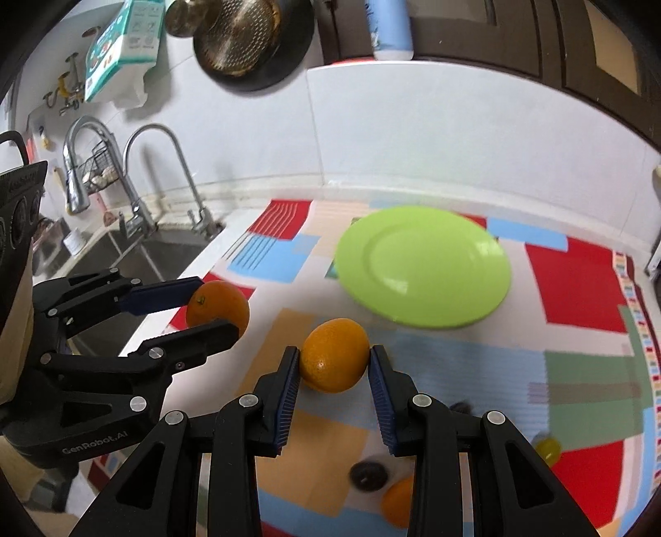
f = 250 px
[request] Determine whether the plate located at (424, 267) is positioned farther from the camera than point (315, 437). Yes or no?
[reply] Yes.
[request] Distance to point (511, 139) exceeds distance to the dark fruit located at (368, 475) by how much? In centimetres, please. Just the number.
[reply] 11.4
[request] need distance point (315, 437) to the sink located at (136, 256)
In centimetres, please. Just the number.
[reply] 59.1
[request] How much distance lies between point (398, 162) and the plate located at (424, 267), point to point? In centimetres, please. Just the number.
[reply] 17.3
